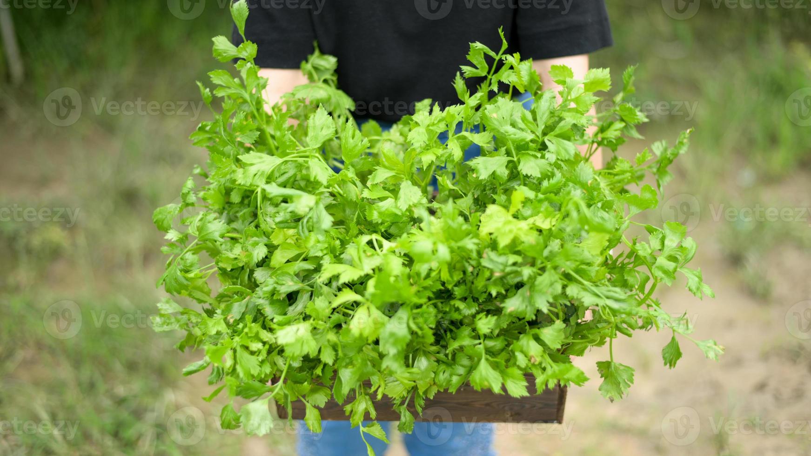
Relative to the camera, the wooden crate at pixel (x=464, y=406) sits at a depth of 1.2 metres.
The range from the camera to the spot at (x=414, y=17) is 1.4 metres.
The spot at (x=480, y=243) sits 1.0 metres from the camera.
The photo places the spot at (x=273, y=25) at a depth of 1.4 metres.
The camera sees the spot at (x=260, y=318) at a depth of 1.1 metres.
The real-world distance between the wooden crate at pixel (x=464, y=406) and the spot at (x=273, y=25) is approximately 0.6 metres.
